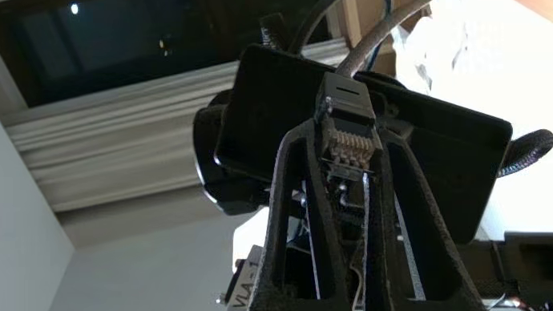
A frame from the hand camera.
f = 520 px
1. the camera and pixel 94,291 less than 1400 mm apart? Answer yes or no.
No
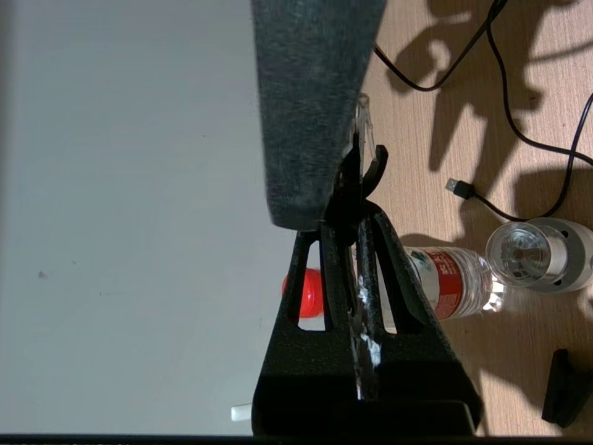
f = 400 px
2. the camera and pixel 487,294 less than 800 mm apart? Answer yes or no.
Yes
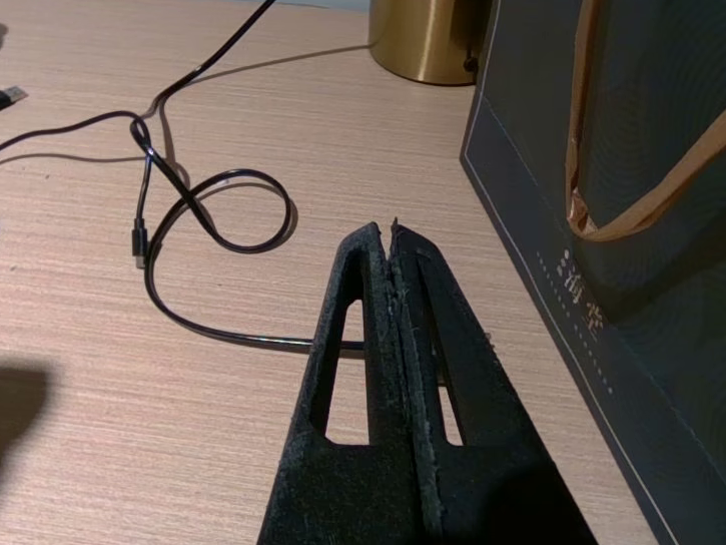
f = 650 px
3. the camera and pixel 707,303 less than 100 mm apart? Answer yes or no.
No
